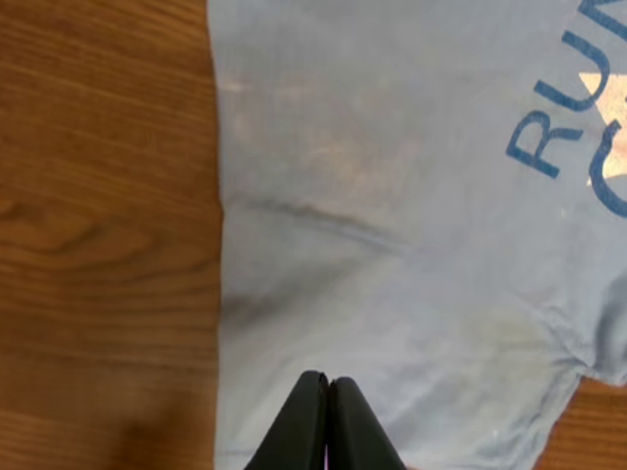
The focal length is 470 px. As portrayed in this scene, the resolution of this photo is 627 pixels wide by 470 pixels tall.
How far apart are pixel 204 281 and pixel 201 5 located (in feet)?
0.437

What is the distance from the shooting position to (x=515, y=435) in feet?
0.907

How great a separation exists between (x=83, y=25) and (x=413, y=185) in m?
0.171

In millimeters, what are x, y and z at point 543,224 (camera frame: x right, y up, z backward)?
(120, 5, -242)

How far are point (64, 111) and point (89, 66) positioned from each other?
2.5 centimetres

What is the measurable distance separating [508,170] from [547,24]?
2.77 inches

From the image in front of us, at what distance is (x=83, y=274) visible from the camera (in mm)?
247

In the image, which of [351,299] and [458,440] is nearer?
[351,299]

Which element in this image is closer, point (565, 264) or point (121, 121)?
point (121, 121)

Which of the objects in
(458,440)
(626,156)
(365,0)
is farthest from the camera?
(458,440)

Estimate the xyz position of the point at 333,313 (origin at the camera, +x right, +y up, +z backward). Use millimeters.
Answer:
(11, -42, -255)

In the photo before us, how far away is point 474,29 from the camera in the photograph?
21.5 centimetres

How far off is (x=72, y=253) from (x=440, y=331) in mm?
198

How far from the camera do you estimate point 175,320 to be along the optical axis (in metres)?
0.255

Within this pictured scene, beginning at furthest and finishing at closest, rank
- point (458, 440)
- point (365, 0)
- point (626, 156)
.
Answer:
point (458, 440) > point (626, 156) > point (365, 0)

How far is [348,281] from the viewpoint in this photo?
0.250 m

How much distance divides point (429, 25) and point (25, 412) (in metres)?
0.295

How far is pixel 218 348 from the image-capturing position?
10.23 inches

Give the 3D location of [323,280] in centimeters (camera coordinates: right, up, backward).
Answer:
(0.6, -2.4, -25.0)

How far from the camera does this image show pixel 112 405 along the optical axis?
268mm

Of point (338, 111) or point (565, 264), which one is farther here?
point (565, 264)

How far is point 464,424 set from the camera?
274mm

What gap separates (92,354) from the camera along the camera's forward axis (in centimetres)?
26.0
